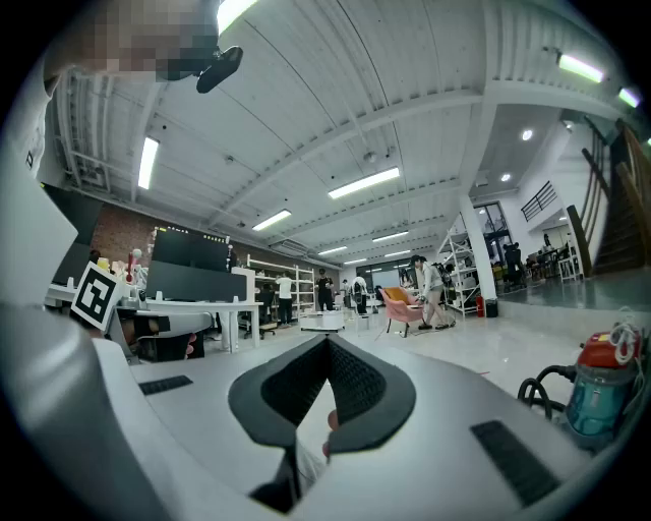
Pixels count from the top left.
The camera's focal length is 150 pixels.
As far as I can tell, the spot at (431,171) is 2.50 m from the camera.
In this photo, of the spot at (404,172) and the spot at (402,245), the one closer to the camera is the spot at (404,172).
The depth of the spot at (283,203) is 3.35 m.
Along the camera's viewing axis, the spot at (320,133) is 1.82 m out.
The distance from the camera to the spot at (410,185) is 2.96 m.
As the crow flies, the spot at (404,172) to the spot at (402,245) is 3.40 m.
From the lens, the spot at (342,181) is about 2.83 m away.
The straight-line distance between the spot at (283,203) and the spot at (342,181) is 1.43 m.
